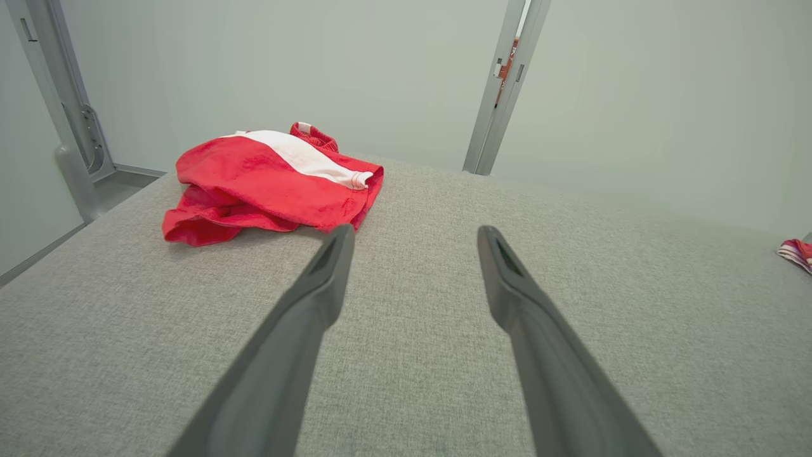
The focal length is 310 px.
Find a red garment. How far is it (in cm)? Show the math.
Pixel: (271, 179)
Edge pixels: (185, 190), (383, 170)
Size in the image = sqrt((383 - 185)^2 + (190 - 170)^2) = 199 px
Physical size ≈ 19.8 cm
Depth = focal length * physical size / size in the image = 310 * 19.8 / 199 = 30.8 cm
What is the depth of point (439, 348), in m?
0.207
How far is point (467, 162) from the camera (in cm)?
76.6
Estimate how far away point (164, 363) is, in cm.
17.5
